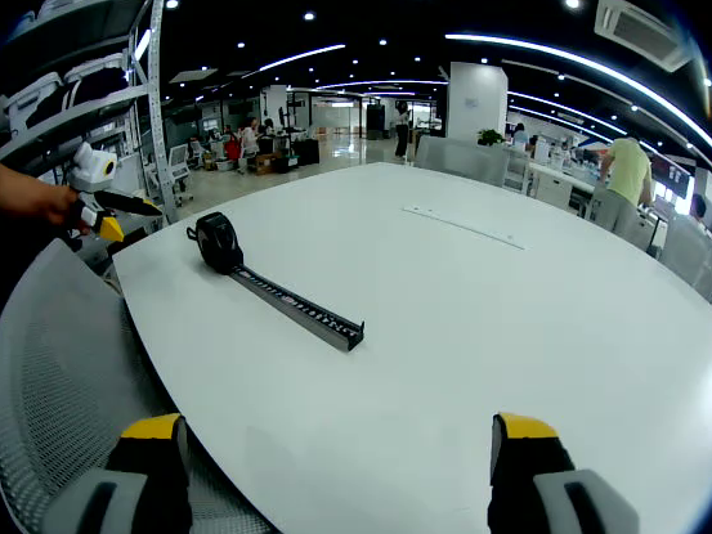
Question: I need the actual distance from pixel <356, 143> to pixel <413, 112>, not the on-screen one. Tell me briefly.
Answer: roughly 1.606 metres

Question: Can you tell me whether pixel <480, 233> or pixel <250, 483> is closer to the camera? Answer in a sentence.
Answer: It looks like pixel <250, 483> is nearer.

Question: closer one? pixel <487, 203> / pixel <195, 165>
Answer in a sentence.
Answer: Pixel <487, 203> sits closer.

